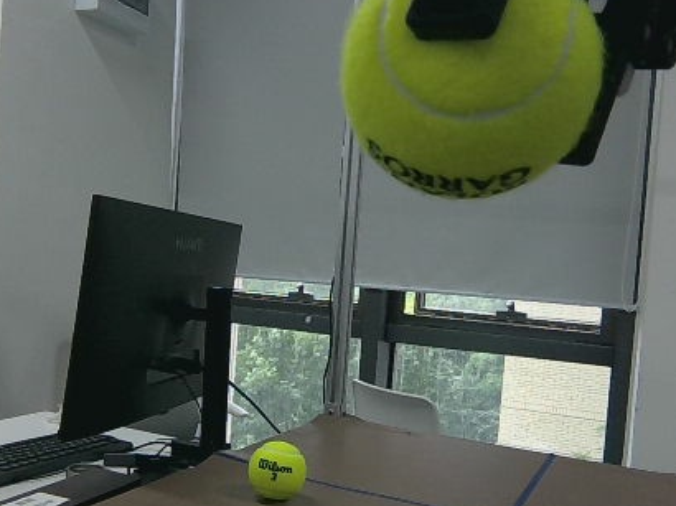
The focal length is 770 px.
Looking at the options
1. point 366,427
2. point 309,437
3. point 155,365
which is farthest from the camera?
point 366,427

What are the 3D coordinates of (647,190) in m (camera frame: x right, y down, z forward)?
(0.898, -0.181, 2.277)

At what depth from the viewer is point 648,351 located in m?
2.213

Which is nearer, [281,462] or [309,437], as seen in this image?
[281,462]

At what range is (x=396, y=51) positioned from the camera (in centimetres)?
19.8

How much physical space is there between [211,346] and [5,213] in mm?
1362

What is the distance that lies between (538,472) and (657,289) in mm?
1268

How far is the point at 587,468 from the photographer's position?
3.816 ft

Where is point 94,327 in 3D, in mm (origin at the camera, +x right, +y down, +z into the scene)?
(-311, 95, 965)

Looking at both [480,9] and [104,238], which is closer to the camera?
[480,9]

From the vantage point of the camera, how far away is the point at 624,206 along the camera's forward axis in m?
2.425

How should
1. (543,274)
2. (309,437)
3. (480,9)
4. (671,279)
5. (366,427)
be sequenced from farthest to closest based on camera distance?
(543,274)
(671,279)
(366,427)
(309,437)
(480,9)

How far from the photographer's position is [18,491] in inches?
44.43

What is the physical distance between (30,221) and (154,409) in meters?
1.403

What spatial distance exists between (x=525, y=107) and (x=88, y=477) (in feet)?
3.203

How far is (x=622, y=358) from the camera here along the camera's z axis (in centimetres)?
252.9

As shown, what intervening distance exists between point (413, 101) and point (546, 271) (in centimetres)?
239.9

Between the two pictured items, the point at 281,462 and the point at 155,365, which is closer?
the point at 281,462

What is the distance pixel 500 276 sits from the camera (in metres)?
2.557

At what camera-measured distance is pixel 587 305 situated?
2.454m

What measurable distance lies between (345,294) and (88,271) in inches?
22.00

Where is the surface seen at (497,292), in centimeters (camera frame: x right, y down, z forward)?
(52.6, 13.2, 256.0)

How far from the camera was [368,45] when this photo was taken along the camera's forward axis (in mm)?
205
